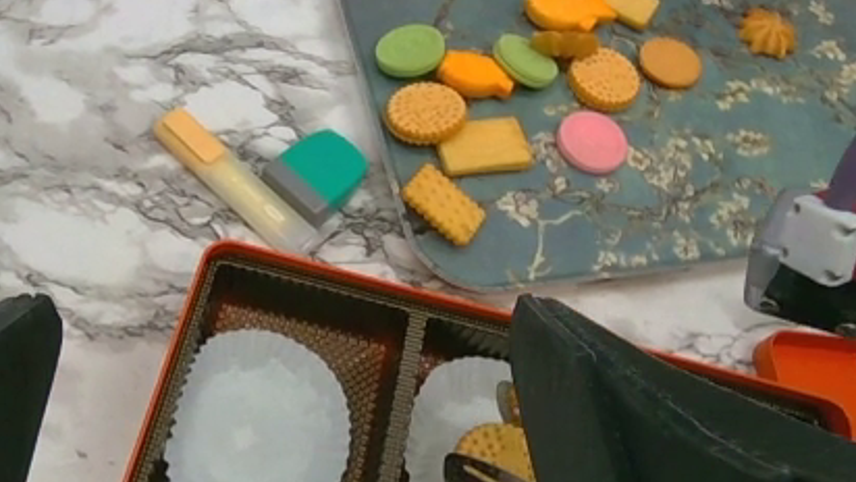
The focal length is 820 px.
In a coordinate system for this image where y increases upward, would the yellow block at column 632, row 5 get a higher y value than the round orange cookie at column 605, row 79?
Yes.

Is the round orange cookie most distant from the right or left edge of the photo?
Left.

